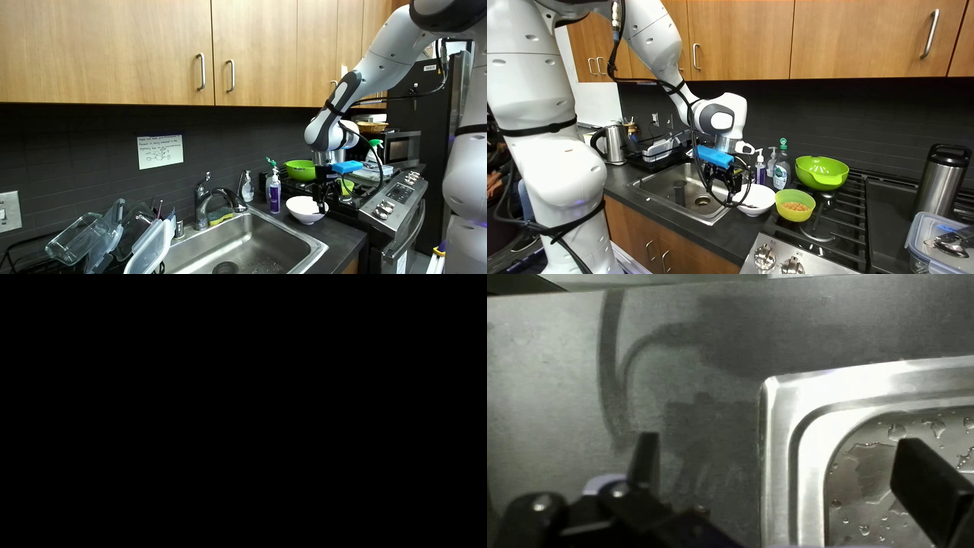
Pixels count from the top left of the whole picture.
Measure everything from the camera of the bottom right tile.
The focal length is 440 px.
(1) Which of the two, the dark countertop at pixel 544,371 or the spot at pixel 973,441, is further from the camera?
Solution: the spot at pixel 973,441
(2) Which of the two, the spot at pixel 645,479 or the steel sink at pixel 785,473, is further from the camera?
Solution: the steel sink at pixel 785,473
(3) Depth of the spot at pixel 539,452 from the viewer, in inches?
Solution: 10.3 inches
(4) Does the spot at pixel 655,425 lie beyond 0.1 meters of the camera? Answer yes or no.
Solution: yes
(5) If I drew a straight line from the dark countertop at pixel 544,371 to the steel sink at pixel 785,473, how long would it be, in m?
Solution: 0.163 meters
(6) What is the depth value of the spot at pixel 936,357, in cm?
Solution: 29.4 centimeters
